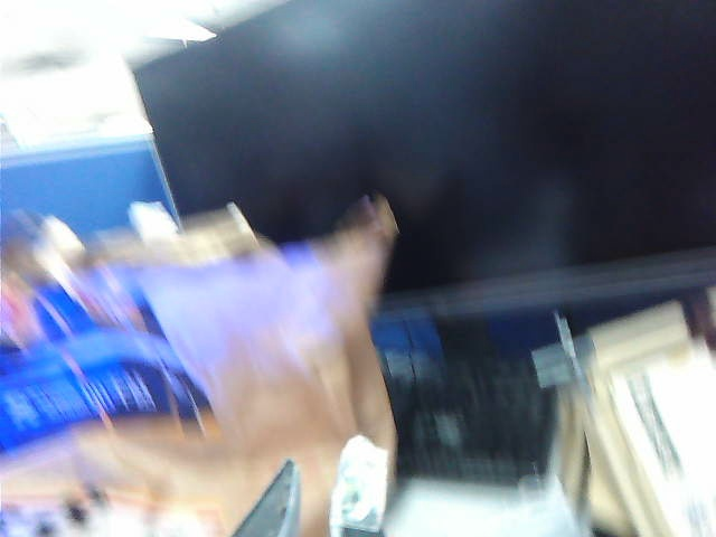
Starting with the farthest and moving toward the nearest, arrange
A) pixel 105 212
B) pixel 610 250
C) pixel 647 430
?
pixel 105 212
pixel 610 250
pixel 647 430

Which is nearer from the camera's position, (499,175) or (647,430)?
(647,430)

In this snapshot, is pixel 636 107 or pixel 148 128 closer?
pixel 636 107

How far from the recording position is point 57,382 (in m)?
0.430

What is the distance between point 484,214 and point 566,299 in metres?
0.116

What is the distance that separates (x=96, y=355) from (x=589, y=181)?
17.88 inches

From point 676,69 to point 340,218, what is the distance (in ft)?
1.118

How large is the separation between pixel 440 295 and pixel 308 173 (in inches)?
7.94

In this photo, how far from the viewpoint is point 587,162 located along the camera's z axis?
465 millimetres

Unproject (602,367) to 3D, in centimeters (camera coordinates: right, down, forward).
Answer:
(16.3, 6.9, 35.0)

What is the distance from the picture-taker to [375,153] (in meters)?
0.541

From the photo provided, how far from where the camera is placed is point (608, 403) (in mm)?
344

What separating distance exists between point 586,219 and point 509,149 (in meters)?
0.098

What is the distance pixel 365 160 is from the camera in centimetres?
54.7

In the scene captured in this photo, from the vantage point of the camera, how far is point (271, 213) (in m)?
0.610

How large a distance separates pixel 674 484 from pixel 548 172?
0.276 m

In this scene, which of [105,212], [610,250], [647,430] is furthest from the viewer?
[105,212]

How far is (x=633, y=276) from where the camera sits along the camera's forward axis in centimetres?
47.4

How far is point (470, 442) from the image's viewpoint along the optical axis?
1.572ft

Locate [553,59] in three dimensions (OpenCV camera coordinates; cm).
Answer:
(16.8, -18.4, 45.5)

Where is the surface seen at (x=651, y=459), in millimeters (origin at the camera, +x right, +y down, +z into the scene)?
(187, 125, 332)

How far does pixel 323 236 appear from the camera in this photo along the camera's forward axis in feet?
1.936
